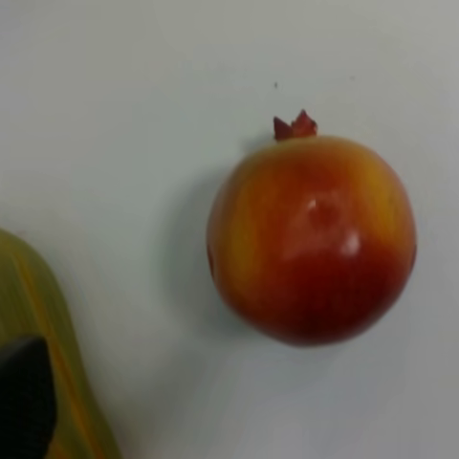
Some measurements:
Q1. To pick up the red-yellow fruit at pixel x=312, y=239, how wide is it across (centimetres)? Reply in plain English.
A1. The real width of the red-yellow fruit at pixel x=312, y=239 is roughly 7.0 centimetres.

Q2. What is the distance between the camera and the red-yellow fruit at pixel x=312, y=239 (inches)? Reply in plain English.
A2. From the viewpoint of this photo, the red-yellow fruit at pixel x=312, y=239 is 7.1 inches away.

